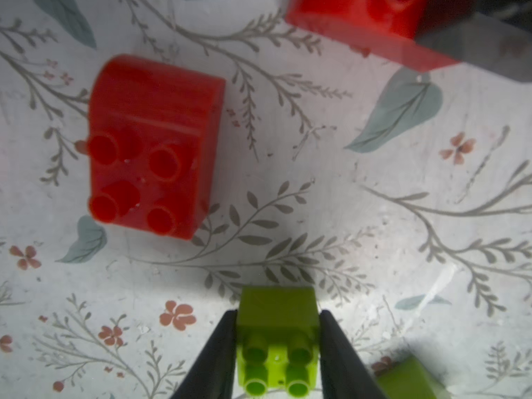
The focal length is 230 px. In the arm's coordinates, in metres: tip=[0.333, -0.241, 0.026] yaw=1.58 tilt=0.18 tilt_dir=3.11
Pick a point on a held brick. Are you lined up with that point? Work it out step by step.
Held brick: pixel (278, 342)
Where the gripper would land: (275, 321)
Offset right in the image ≈ 0.001 m
Offset up in the image ≈ 0.002 m
Image right, in the arm's axes = (cos(yaw), sin(yaw)) = (cos(1.58), sin(1.58)) = (-0.009, 1.000)
Image up, in the arm's axes = (-sin(yaw), cos(yaw)) = (-1.000, -0.009)
Move = offset right × image right + offset up × image up = 0.001 × (-0.009, 1.000) + 0.002 × (-1.000, -0.009) = (-0.002, 0.001) m
New position = tip + move = (0.333, -0.241) + (-0.002, 0.001) = (0.331, -0.240) m
Distance to move = √((-0.002)² + 0.001²) = 0.002 m
Lined up (within 0.02 m)? 0.002 < 0.02, so yes
